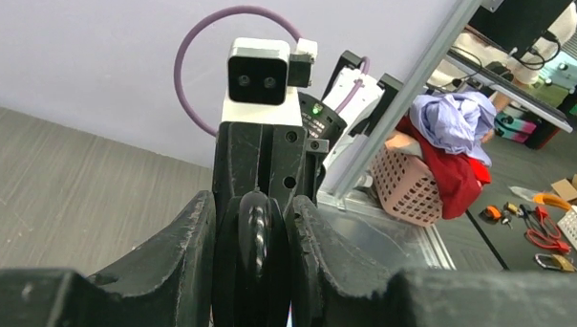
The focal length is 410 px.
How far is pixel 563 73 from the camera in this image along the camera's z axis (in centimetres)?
418.6

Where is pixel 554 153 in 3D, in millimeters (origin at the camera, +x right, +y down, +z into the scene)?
(2813, -111, 4601)

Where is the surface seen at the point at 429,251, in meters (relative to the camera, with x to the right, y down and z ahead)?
(0.344, 0.217, 1.053)

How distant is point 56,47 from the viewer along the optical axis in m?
0.761

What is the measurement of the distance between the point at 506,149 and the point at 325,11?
393.5 cm

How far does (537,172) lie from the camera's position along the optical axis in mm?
3986

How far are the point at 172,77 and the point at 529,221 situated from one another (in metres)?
1.264

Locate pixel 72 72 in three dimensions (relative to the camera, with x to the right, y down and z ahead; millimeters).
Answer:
(-439, -185, 797)

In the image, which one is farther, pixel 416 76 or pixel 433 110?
pixel 433 110

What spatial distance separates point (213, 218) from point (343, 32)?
2.431 ft

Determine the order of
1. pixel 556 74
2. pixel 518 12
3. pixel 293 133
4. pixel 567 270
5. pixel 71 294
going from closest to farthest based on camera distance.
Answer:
pixel 71 294 < pixel 293 133 < pixel 518 12 < pixel 567 270 < pixel 556 74

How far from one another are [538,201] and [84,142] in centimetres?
348.5

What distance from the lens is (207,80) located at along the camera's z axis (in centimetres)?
83.6

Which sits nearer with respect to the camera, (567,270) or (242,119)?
(242,119)

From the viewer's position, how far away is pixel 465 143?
94.7cm

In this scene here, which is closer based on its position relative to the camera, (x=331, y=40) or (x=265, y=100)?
(x=265, y=100)

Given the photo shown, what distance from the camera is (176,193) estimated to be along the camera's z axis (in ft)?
2.742

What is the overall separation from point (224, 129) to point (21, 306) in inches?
9.84

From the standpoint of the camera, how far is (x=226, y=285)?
0.126m

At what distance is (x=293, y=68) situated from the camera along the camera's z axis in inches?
11.38

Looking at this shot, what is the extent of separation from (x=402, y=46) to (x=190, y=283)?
828 millimetres

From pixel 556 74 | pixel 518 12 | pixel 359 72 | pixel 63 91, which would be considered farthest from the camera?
pixel 556 74

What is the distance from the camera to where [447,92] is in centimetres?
99.2
